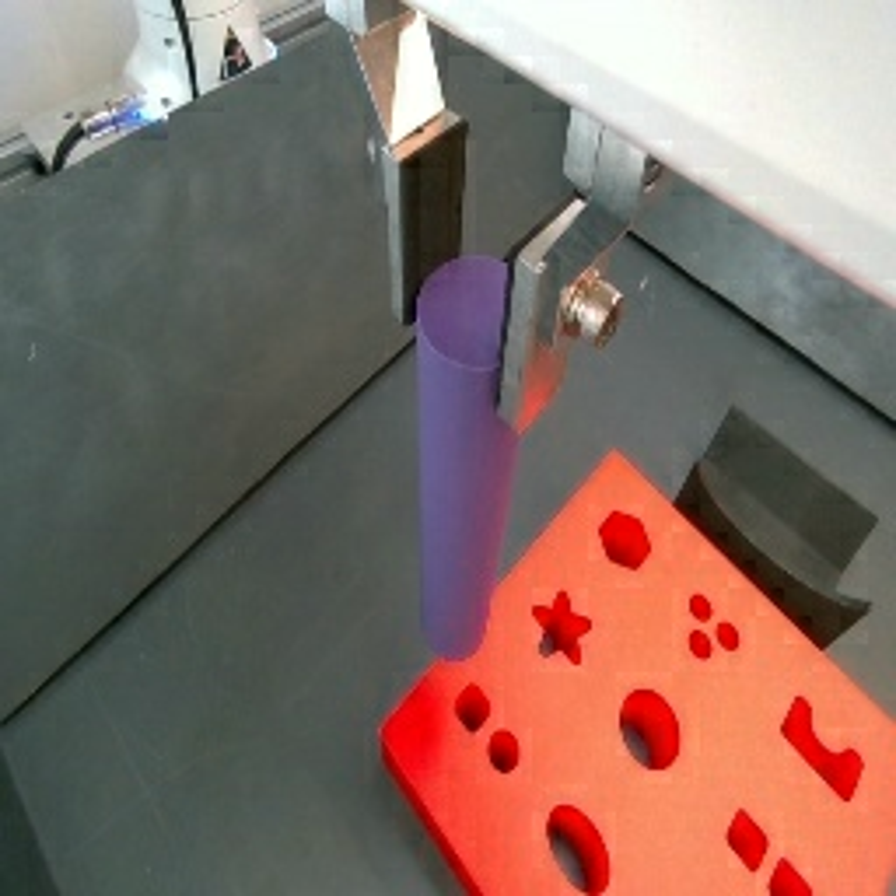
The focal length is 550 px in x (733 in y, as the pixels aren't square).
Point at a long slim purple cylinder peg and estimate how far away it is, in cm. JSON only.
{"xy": [456, 456], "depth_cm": 17.3}
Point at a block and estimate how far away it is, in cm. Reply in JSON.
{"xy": [684, 701], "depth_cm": 32.3}
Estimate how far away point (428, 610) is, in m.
0.254
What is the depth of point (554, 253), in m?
0.122
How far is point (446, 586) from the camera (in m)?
0.228
